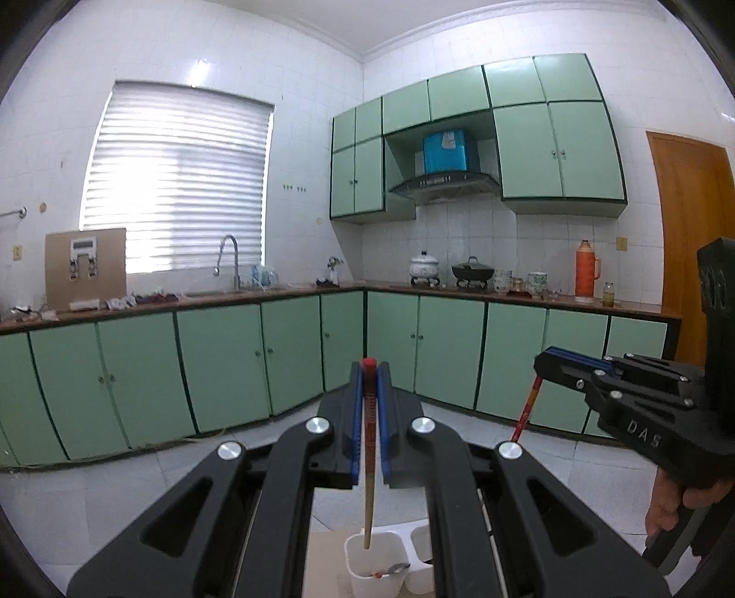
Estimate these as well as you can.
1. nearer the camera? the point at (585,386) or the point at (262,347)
the point at (585,386)
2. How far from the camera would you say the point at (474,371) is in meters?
1.59 metres
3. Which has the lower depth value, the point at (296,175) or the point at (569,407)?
the point at (569,407)
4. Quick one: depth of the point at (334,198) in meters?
2.43 metres
